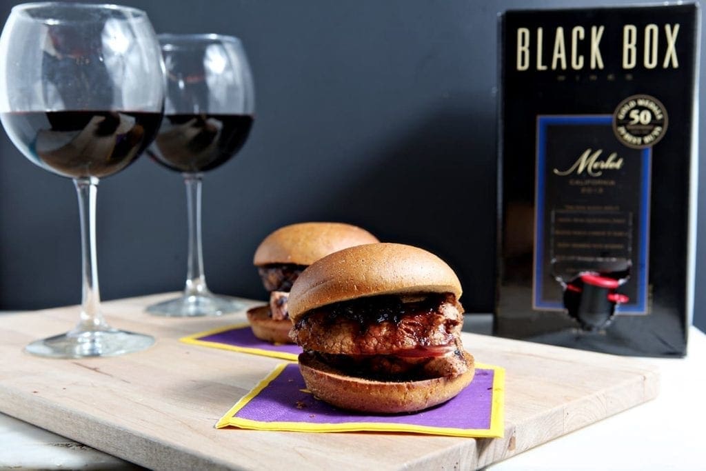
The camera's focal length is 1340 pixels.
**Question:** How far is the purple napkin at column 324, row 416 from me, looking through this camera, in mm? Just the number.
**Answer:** 673

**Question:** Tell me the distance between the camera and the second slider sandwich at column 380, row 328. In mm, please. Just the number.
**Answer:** 675

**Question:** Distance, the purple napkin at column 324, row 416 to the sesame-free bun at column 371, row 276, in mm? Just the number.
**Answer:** 74

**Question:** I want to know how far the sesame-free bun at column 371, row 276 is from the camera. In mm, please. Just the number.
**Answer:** 675

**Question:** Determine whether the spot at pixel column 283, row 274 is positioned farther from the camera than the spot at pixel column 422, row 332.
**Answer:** yep

